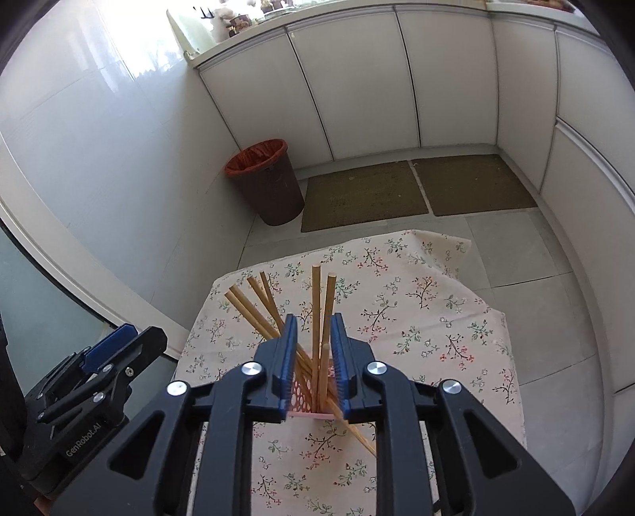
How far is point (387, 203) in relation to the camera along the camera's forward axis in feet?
2.983

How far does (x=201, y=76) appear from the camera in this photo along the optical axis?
715mm

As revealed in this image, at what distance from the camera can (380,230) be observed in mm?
839

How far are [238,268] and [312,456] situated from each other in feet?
2.598

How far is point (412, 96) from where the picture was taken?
0.746 metres

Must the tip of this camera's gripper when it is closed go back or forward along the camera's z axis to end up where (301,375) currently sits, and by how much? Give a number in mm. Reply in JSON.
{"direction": "forward", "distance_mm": 145}

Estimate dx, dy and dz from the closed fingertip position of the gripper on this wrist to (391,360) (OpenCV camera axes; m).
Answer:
(0.115, 0.110, 0.203)

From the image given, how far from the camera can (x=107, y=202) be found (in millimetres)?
419

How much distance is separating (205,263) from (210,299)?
0.984 feet

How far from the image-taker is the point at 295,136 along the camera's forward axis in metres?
0.965

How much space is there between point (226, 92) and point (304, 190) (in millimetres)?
590

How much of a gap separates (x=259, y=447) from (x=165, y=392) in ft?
1.133

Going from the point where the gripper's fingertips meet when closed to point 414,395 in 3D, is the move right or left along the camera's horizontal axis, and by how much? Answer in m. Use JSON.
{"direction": "right", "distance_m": 0.032}

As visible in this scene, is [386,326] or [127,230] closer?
[386,326]

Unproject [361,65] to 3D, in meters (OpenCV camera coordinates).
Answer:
(0.178, -0.729, 0.677)

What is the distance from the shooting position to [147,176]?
54.3 centimetres

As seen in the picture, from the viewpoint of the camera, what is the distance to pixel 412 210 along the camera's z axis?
33.41 inches

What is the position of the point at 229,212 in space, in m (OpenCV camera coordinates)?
(-0.337, -0.200, 0.937)

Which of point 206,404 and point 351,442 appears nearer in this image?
point 206,404

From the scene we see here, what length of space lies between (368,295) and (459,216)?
604 mm

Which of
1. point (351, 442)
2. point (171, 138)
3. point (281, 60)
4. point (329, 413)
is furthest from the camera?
point (281, 60)

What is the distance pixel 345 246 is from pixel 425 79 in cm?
79.7

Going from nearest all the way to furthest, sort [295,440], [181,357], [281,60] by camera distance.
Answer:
[295,440] < [181,357] < [281,60]

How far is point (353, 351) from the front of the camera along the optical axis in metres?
0.092

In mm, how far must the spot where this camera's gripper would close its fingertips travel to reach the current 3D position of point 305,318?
297

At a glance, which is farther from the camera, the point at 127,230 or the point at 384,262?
the point at 127,230

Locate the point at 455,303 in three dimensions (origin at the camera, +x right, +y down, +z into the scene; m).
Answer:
(0.231, 0.066, 0.346)
